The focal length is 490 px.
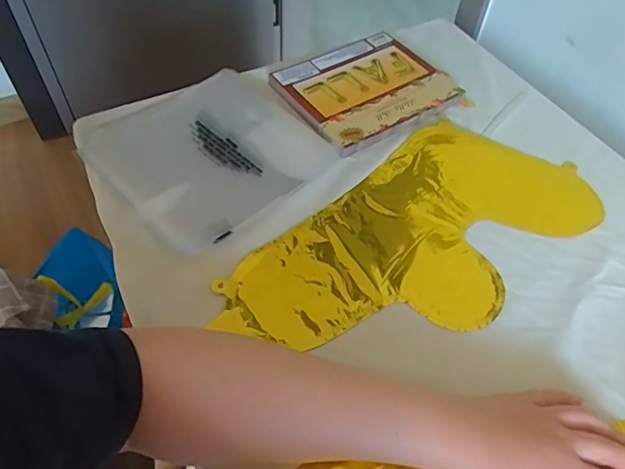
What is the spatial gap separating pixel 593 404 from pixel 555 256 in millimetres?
156

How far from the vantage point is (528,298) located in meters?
0.474

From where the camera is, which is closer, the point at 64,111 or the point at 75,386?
the point at 75,386

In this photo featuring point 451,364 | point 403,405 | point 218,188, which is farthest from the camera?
point 218,188

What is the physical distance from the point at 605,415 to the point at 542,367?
5.7cm

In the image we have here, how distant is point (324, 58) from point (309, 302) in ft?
1.223

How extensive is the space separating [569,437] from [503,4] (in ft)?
2.671

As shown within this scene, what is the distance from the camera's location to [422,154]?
579 millimetres

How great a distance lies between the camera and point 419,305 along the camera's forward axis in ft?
1.506

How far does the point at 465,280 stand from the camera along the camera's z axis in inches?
18.56

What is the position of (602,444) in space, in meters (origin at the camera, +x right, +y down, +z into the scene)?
(0.213, 0.154, 0.363)

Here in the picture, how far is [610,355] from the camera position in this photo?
0.440 m

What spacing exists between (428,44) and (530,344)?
1.674ft

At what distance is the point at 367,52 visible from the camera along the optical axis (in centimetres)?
68.7

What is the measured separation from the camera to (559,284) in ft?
1.589

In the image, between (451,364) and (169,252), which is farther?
(169,252)

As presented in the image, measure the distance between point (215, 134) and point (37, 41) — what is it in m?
1.074

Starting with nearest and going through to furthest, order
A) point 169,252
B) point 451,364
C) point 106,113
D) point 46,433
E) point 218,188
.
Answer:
point 46,433
point 451,364
point 169,252
point 218,188
point 106,113

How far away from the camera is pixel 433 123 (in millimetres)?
616

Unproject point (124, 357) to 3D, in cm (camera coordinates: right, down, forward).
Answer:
(-12.8, 8.4, 33.7)

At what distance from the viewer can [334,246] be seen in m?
0.495

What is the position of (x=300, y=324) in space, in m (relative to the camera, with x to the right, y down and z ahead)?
(-0.011, 0.081, 0.442)

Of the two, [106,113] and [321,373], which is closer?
[321,373]
